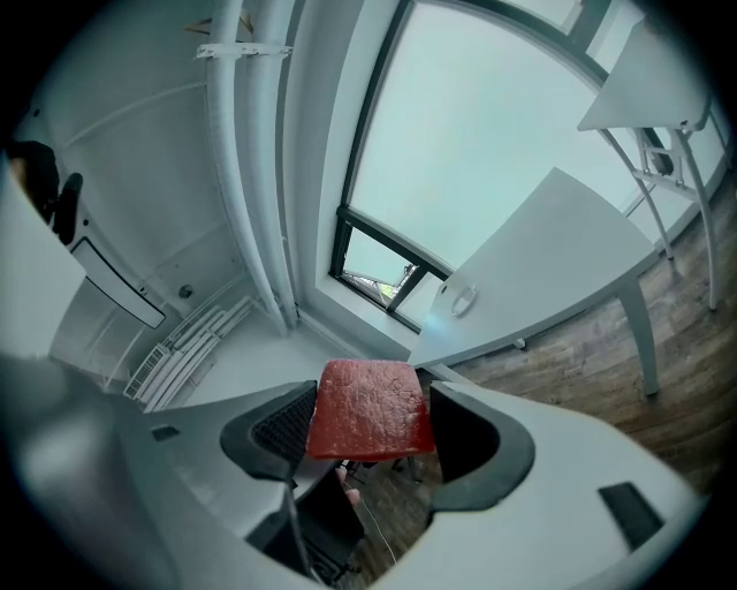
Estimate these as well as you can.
**Depth check: which is nearer the camera, the spot at pixel x=446, y=205 or the spot at pixel x=257, y=360?
A. the spot at pixel x=446, y=205
B. the spot at pixel x=257, y=360**
A.

**how far is it the spot at pixel x=446, y=205 to the spot at pixel x=278, y=239
A. 6 feet
B. 2 feet
C. 3 feet
D. 4 feet**
D.

**Does the spot at pixel x=311, y=364 sit beyond the 6 feet mark from the camera?
A. No
B. Yes**
B.

**Which one is more in the foreground, the spot at pixel x=411, y=186 or the spot at pixel x=404, y=312?
A. the spot at pixel x=411, y=186
B. the spot at pixel x=404, y=312**
A.

**Which one is less deep in the scene, the spot at pixel x=278, y=239 or the spot at pixel x=230, y=292?
A. the spot at pixel x=230, y=292
B. the spot at pixel x=278, y=239**
B.

**How far off is the spot at pixel x=411, y=186 from the spot at pixel x=230, y=292?
A. 18 feet
B. 10 feet**
B.

